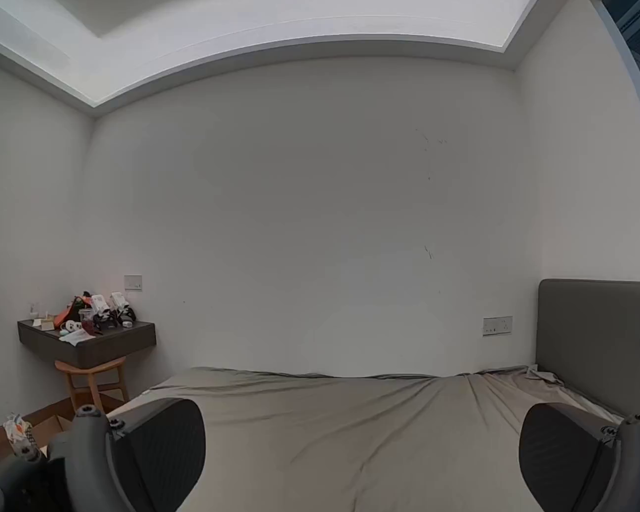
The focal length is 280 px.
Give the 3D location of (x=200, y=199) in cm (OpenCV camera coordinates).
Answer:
(-71.8, -33.6, 158.2)

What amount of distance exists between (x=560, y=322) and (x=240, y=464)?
1.46 metres

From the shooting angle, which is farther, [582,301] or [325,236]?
[325,236]

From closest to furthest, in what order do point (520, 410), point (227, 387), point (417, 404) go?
1. point (520, 410)
2. point (417, 404)
3. point (227, 387)

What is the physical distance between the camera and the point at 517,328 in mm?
1242

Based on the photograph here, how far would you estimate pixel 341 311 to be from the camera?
4.625 ft

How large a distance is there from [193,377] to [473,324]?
1515 millimetres

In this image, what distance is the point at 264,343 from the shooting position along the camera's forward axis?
4.828ft

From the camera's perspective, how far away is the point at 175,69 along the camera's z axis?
1.53 meters

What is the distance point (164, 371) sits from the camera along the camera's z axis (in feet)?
5.16

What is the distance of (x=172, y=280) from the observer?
158.6cm

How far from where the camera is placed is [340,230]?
1430 millimetres

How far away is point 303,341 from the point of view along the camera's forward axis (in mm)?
1436

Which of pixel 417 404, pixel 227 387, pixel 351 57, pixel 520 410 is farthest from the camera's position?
pixel 351 57

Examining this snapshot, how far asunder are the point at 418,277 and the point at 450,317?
276 millimetres

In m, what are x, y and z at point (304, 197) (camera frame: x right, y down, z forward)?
(-0.086, -0.309, 1.472)

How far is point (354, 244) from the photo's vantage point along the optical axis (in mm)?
1414

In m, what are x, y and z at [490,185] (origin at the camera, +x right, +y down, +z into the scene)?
(0.903, -0.397, 1.305)

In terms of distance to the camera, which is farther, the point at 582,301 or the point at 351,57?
the point at 351,57

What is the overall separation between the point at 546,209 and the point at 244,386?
1.84 metres

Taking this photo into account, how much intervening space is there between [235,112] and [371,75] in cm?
85.0

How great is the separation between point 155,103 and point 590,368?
9.870 feet

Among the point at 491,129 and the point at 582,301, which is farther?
the point at 491,129
